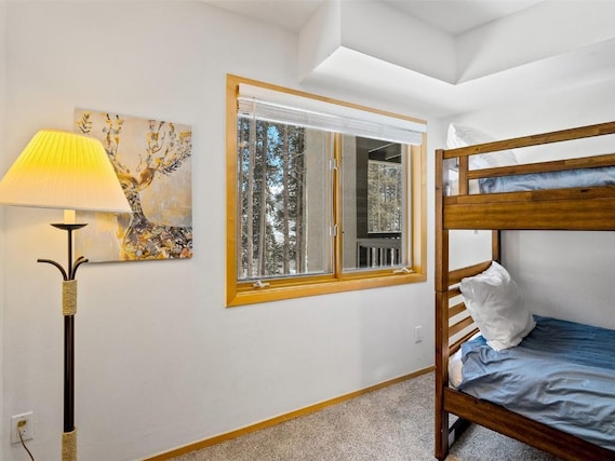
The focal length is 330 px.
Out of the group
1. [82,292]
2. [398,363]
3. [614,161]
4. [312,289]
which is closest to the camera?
[614,161]

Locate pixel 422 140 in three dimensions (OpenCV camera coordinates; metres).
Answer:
(0.95, -0.74, 2.75)

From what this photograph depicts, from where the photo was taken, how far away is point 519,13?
1941mm

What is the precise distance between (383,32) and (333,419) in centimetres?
235

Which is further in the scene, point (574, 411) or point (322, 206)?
point (322, 206)

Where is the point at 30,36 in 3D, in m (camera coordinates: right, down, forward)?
(-1.18, -0.83, 1.47)

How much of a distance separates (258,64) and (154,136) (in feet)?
2.52

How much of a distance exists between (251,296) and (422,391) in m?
1.50

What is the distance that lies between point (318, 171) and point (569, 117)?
1.75m

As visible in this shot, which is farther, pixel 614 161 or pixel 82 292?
pixel 82 292

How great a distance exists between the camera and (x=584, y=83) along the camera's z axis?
84.3 inches

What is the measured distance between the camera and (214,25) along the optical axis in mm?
1872

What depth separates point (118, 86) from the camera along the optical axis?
1647 mm

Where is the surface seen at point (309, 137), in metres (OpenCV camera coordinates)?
(0.02, -0.65, 2.32)

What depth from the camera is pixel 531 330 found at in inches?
79.6

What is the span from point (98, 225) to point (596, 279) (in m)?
2.96

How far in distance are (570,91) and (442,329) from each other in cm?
188

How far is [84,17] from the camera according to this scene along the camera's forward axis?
61.8 inches

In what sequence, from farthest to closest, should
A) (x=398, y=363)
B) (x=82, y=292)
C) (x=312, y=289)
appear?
1. (x=398, y=363)
2. (x=312, y=289)
3. (x=82, y=292)

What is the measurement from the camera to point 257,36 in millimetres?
1998

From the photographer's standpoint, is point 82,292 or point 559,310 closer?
point 82,292

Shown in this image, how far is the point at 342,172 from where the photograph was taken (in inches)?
95.9

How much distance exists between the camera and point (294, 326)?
216 cm
